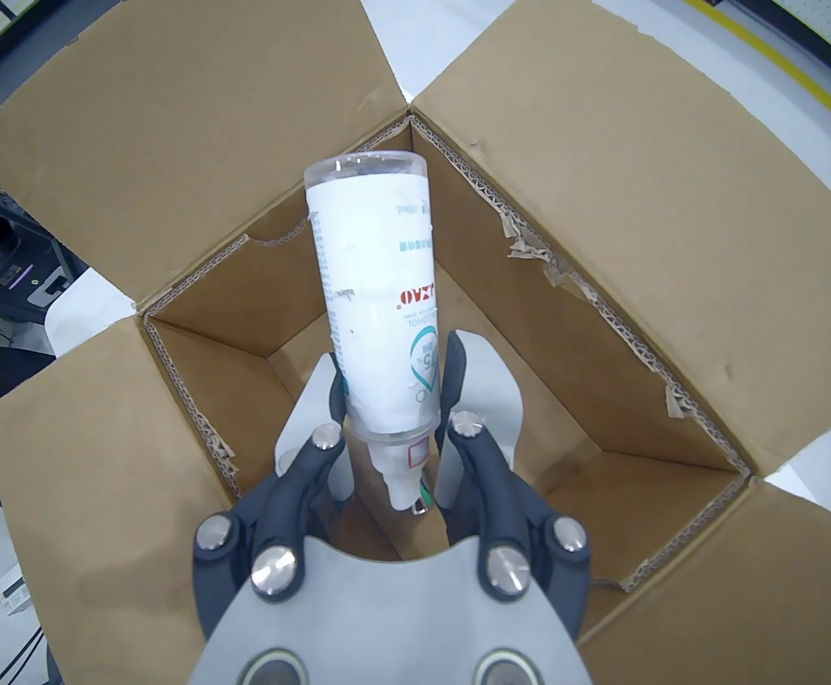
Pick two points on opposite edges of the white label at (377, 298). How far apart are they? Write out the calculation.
Real size ≈ 8.9 cm
Opposite edges: (366, 175), (389, 433)
Size in the image = √((389 - 366)² + (433 - 175)²) = 259 px
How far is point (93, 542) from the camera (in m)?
0.162
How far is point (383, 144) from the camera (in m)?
0.212
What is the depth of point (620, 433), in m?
0.241
